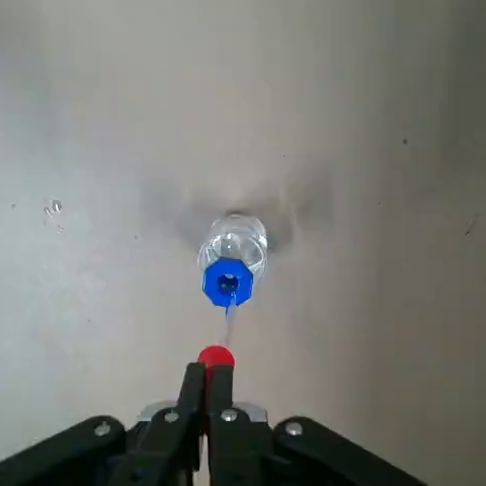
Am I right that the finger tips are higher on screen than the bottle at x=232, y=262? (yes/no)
No
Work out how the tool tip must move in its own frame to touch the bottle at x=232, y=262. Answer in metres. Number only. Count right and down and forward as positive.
[0.007, -0.029, 0.117]
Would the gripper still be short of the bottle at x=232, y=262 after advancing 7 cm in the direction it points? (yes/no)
Yes
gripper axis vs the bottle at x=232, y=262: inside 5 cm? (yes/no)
Yes
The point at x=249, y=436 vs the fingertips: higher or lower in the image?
Lower
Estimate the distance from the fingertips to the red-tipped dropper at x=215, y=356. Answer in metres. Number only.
0.011
